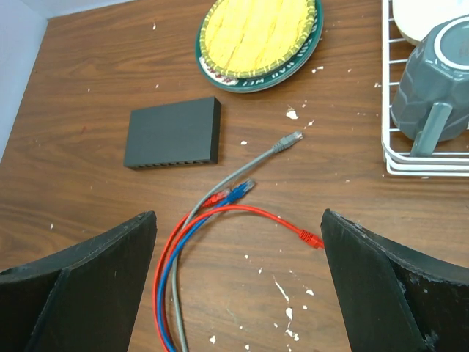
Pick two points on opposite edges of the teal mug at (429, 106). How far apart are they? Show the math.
True span: about 10.6 cm
Edges: (429, 32), (429, 155)
Span in pixels = 155 - 32 = 123 px
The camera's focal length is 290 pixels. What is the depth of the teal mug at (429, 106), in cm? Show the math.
Depth = focal length * true span / span in pixels = 290 * 10.6 / 123 = 25.0 cm
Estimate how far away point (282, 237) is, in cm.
37.0
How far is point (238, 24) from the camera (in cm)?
45.2
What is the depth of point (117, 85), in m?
0.555
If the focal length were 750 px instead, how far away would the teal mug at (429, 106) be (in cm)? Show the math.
Depth = focal length * true span / span in pixels = 750 * 10.6 / 123 = 64.6 cm
